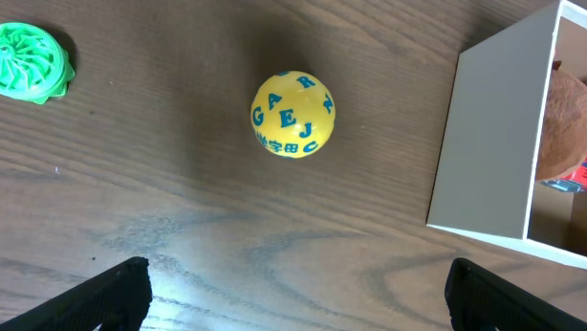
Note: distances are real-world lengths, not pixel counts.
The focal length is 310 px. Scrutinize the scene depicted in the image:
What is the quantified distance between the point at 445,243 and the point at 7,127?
0.39 m

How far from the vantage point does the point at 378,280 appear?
0.29 m

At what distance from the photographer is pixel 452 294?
9.2cm

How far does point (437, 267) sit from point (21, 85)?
1.231 feet

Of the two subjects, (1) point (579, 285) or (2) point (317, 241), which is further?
(1) point (579, 285)

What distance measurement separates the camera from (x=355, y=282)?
0.28 meters

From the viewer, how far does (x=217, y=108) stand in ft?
0.86

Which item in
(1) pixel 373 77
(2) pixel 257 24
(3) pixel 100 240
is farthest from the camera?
(1) pixel 373 77

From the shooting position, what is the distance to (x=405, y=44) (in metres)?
0.31

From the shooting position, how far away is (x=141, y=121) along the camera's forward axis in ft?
0.81

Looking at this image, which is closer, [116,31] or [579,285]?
[116,31]

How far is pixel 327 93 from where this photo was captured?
22.8 cm

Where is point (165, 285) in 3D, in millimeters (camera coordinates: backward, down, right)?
(-244, 95, -101)

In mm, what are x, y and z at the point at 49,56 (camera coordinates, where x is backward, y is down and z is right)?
(-214, -76, -171)

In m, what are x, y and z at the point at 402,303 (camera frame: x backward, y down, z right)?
(-0.294, 0.132, 0.103)

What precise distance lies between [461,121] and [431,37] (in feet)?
0.32

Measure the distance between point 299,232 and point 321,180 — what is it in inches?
2.00

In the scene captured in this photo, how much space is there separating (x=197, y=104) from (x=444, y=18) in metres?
0.27

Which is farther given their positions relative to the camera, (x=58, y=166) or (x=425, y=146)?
(x=425, y=146)

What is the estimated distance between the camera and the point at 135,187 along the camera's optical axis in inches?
9.58

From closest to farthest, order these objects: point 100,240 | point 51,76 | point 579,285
point 51,76
point 100,240
point 579,285

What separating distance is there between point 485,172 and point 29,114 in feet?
1.17

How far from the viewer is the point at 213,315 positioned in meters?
0.25
